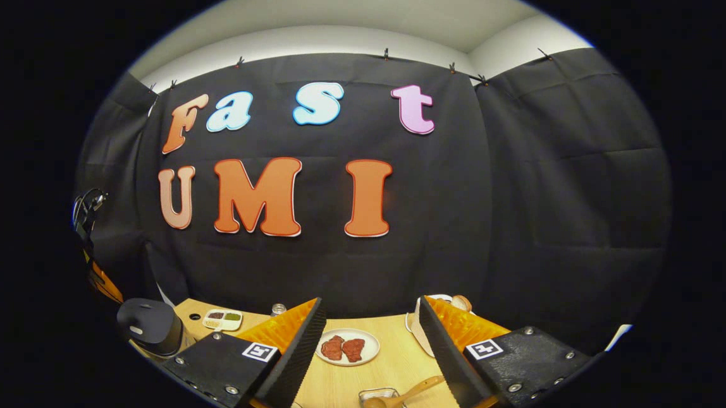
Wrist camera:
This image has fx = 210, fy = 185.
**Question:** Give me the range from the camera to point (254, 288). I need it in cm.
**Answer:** 64.6

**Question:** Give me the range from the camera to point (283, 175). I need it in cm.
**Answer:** 66.0

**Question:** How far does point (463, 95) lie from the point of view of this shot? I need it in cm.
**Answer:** 80.2

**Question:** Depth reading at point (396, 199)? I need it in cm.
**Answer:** 73.0

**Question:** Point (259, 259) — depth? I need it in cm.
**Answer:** 65.0

